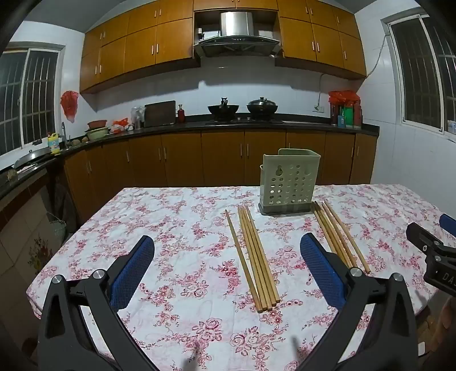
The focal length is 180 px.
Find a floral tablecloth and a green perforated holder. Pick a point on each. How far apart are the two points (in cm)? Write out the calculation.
Floral tablecloth: at (177, 217), depth ≈ 40.6 cm
Green perforated holder: at (289, 185), depth ≈ 38.4 cm
Offset across the image ≈ 27.3 cm
Depth offset = 40.6 − 38.4 = 2.2 cm
Straight-line distance = √(offset across the image² + depth offset²) = √(27.3² + 2.2²) = 27.4 cm
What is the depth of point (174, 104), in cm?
190.3
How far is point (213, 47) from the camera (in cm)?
140.2
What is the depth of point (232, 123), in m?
1.509
